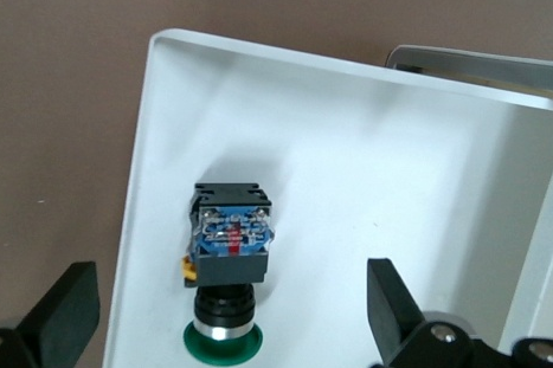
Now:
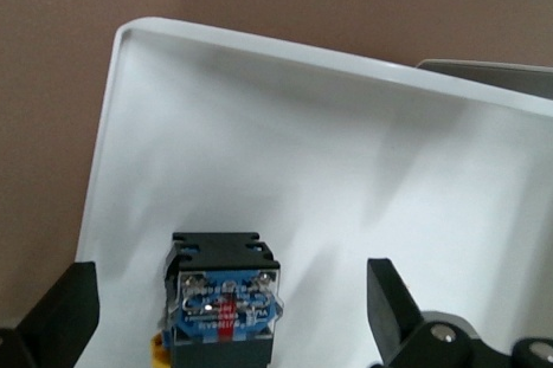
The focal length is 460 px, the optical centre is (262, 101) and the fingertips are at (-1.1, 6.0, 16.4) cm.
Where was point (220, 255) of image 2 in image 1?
[229, 197]
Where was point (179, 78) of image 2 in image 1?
[201, 73]
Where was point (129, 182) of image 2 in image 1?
[163, 147]
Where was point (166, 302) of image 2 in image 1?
[191, 230]
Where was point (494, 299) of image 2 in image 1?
[450, 227]
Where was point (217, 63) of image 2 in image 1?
[232, 62]
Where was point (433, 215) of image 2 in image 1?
[398, 166]
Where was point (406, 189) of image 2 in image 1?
[379, 147]
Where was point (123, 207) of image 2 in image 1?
[160, 168]
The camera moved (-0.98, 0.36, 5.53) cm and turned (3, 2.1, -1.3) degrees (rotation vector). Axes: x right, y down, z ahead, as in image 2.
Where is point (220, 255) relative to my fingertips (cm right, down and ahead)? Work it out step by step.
Same point in image 1: (229, 197)
Lens distortion: small
With the camera's turn undone = (229, 197) rotated by (-3, -2.1, 1.3) degrees = (209, 222)
Parallax in y = 222 - 255 = -33 px
Pixels from centre = 222 - 101 = 121 px
Depth = (focal length * move down - pixels from centre * move ahead) / parallax = (460 * 0.36 - 121 * 5.53) / (-33) = (165.6 - 669.13) / (-33) = -503.53 / (-33) = 15.3 cm
Right of the camera = (x - centre x) * depth / focal length = (220 - 262) * 15.3 / 460 = -1.4 cm
Down from the camera = (y - centre y) * depth / focal length = (255 - 101) * 15.3 / 460 = 5.1 cm
Offset = (right, down, depth) - fingertips = (-1.4, 5.1, 15.3) - (-1.1, 6.0, 16.4) = (-0.3, -0.9, -1.1) cm
Would closing now pinch that exact spot? yes
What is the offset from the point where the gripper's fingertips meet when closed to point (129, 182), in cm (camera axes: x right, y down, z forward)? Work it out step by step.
Same point in image 1: (163, 147)
Lens distortion: small
With the camera's turn undone = (163, 147) rotated by (-3, -2.1, 1.3) degrees = (143, 169)
Parallax in x = 143 - 129 = 14 px
Pixels from centre = 143 - 262 = -119 px
Depth = (focal length * move right - pixels from centre * move ahead) / parallax = (460 * (-0.98) - (-119) * 5.53) / 14 = (-450.8 - (-658.07)) / 14 = 207.27 / 14 = 14.8 cm
Right of the camera = (x - centre x) * depth / focal length = (129 - 262) * 14.8 / 460 = -4.3 cm
Down from the camera = (y - centre y) * depth / focal length = (182 - 101) * 14.8 / 460 = 2.6 cm
Offset = (right, down, depth) - fingertips = (-4.3, 2.6, 14.8) - (-1.1, 6.0, 16.4) = (-3.2, -3.4, -1.6) cm
Would closing now pinch that exact spot? no
